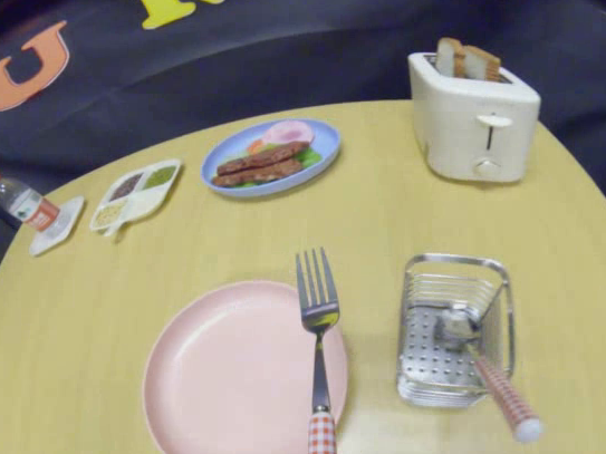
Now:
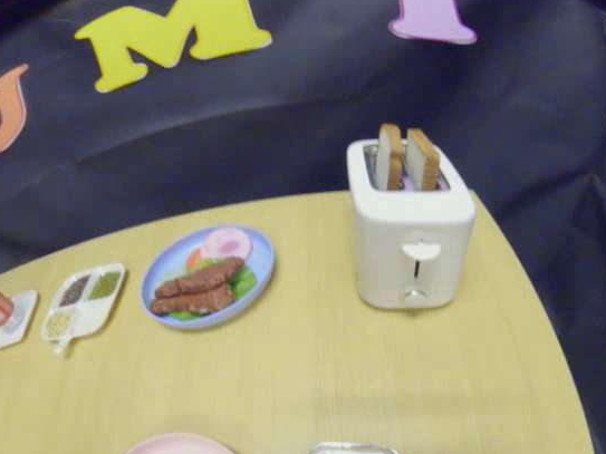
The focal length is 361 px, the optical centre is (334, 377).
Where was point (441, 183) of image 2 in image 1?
[503, 80]
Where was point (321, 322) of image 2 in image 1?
[394, 189]
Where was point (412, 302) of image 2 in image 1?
[485, 173]
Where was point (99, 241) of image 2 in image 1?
[149, 149]
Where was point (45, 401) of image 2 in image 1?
[89, 285]
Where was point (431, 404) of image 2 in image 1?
[511, 260]
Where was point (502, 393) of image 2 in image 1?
[577, 259]
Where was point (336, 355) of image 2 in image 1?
[412, 214]
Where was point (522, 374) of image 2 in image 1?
[593, 247]
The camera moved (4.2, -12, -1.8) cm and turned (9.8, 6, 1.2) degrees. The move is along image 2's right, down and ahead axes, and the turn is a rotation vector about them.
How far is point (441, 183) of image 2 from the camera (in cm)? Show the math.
Match in image 1: (503, 80)
Lens distortion: too large to triangulate
Depth ≈ 33.2 cm
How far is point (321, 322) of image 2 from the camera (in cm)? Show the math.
Match in image 1: (394, 189)
Lens distortion: too large to triangulate
Depth ≈ 44.8 cm
